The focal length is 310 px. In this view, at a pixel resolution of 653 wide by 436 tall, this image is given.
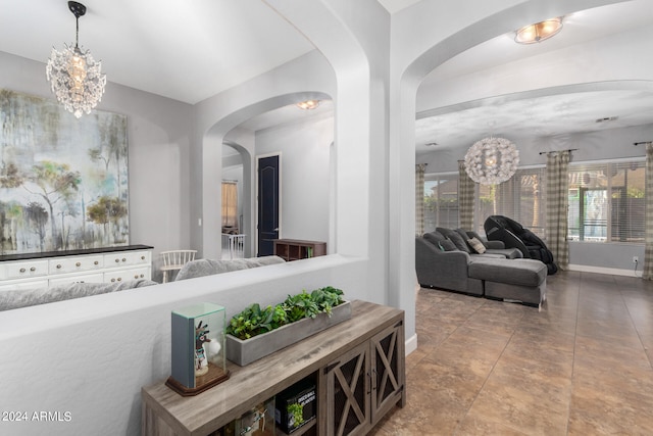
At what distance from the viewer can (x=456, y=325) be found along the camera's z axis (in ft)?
11.1

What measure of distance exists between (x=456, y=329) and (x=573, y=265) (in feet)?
16.9

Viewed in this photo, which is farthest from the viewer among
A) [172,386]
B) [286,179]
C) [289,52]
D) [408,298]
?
[286,179]

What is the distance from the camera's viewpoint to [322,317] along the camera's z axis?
160 cm

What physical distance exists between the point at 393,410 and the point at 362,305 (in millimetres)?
664

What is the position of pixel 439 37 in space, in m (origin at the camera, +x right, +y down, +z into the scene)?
(0.85, -1.37, 2.37)

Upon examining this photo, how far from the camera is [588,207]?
22.0 feet

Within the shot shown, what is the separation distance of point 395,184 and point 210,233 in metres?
3.26

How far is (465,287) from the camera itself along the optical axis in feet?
14.9

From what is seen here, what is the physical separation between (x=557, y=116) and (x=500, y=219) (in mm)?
2302

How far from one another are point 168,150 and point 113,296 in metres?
3.89

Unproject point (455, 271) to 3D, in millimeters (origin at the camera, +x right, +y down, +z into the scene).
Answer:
(1912, 786, 4629)

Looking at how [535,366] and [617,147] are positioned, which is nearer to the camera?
[535,366]

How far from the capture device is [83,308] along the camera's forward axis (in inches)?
42.5

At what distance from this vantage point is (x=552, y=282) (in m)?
5.46

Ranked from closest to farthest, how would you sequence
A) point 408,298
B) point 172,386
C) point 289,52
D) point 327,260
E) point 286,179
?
point 172,386
point 327,260
point 408,298
point 289,52
point 286,179

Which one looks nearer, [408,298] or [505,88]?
[408,298]

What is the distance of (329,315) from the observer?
1618 mm

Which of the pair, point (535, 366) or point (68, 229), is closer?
point (535, 366)

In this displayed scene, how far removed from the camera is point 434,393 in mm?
2133

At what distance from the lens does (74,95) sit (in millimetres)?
2512

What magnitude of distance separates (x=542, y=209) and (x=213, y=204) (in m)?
7.18

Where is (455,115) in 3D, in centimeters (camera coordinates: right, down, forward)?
(225, -178, 546)
